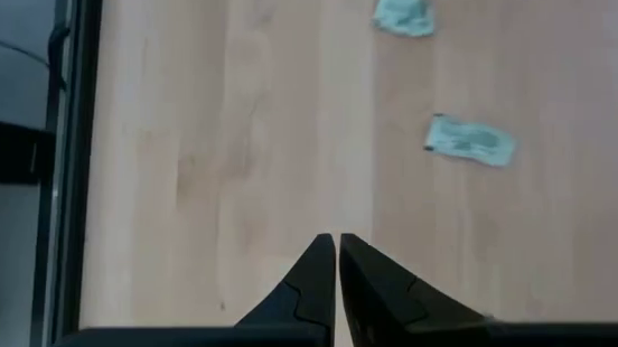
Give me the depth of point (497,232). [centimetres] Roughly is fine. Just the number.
27
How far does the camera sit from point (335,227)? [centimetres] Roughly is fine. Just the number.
30
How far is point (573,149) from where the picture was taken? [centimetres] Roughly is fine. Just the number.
26
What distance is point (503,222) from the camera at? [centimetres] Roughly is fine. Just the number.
27
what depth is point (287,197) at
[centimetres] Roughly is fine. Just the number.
32
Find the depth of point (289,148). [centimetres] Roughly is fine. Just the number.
32
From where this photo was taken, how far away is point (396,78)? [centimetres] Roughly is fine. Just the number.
30
